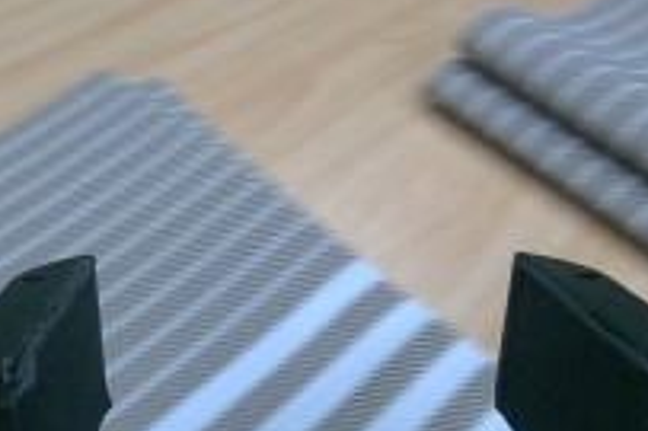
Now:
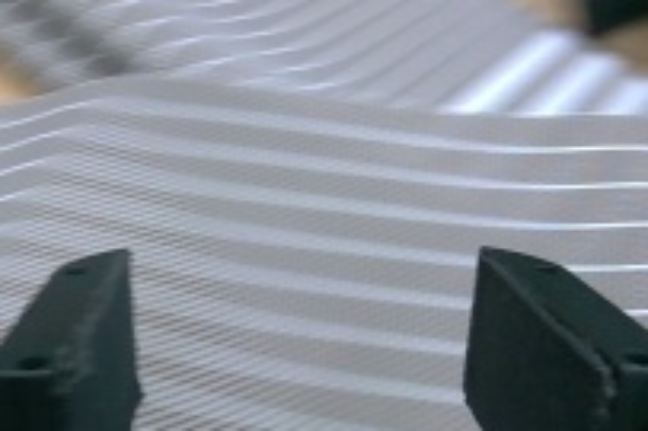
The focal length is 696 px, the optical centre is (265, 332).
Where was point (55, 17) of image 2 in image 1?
[554, 109]
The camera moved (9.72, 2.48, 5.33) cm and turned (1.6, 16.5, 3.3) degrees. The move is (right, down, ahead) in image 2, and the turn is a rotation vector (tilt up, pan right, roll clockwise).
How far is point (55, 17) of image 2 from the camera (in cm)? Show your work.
In image 1: (554, 109)
Lens distortion: small
With the camera's turn undone = (554, 109) rotated by (-1.6, -16.5, -3.3) degrees = (326, 135)
Parallax in x = 326 − 55 = 271 px
Pixels from centre = 326 − 265 = 61 px
Depth = (focal length × move right − pixels from centre × move ahead) / parallax = (696 × 9.72 − 61 × 5.33) / 271 = (6765.12 − 325.13) / 271 = 6439.99 / 271 = 23.8 cm
